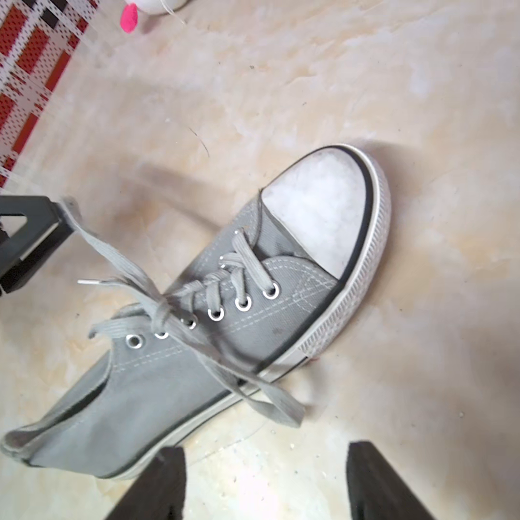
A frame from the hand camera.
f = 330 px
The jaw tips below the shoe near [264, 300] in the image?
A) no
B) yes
B) yes
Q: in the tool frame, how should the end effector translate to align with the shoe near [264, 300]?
right: 0 mm and up: 5 mm
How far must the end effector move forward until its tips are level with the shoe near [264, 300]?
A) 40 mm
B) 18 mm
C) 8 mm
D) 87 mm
D) 87 mm
